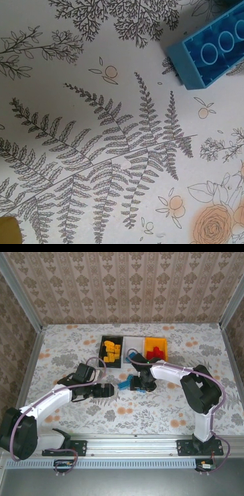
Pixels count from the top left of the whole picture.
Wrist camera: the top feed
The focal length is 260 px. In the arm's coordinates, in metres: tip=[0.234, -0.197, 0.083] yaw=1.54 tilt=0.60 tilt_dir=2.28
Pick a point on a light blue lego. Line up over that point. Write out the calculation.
Light blue lego: at (220, 51)
Spot straight below the gripper: (95, 183)
Offset right in the picture ≈ 0.076 m
Offset up in the picture ≈ 0.080 m
Picture right, in the arm's axes = (cos(yaw), sin(yaw)) = (cos(1.54), sin(1.54)) = (0.031, 1.000)
Picture up, in the arm's axes = (-sin(yaw), cos(yaw)) = (-1.000, 0.031)
Move = offset right × picture right + offset up × picture up = 0.076 × (0.031, 1.000) + 0.080 × (-1.000, 0.031) = (-0.078, 0.078) m
Goal = tip + move = (0.234, -0.197) + (-0.078, 0.078) = (0.156, -0.119) m
Distance to move = √((-0.078)² + 0.078²) = 0.110 m
Lined up to begin with (within 0.02 m)? 0.110 ≥ 0.02, so no
